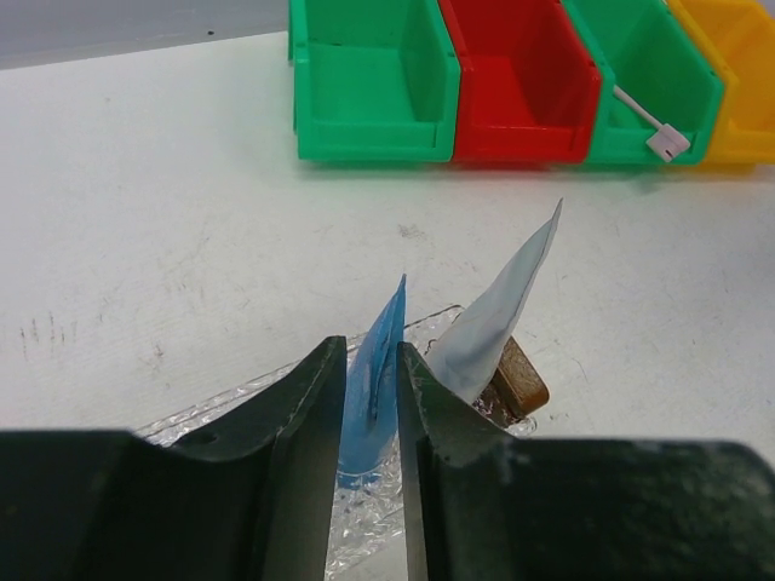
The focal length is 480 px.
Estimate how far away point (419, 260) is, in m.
0.355
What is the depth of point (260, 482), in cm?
6.5
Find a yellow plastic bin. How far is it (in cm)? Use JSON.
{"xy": [733, 30], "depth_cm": 50.3}
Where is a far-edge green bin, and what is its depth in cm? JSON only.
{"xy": [375, 61], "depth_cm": 45.7}
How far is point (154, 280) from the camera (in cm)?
31.1
